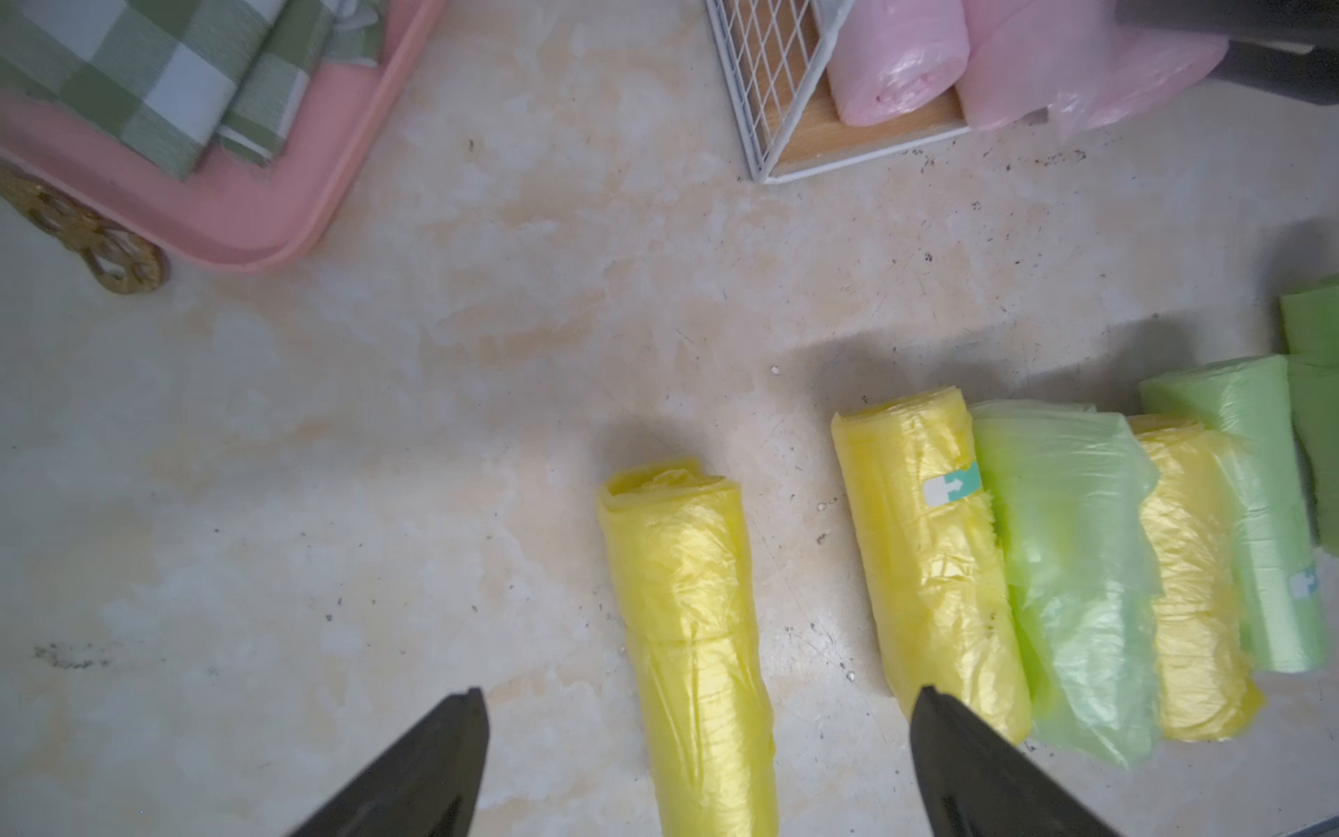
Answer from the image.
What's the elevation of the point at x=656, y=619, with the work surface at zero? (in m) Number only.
0.045

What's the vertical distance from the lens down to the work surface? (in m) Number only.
0.210

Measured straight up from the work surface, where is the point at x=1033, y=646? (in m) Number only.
0.048

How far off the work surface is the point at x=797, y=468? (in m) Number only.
0.000

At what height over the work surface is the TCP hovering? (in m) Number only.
0.118

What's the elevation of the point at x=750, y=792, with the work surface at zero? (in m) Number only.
0.044

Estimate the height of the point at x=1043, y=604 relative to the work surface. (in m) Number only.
0.053

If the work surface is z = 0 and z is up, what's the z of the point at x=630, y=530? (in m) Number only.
0.044

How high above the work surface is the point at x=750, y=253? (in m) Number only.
0.000

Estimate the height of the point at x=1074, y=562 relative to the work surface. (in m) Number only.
0.063

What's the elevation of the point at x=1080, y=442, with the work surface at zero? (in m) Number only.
0.059

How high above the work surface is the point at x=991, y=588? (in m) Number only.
0.048

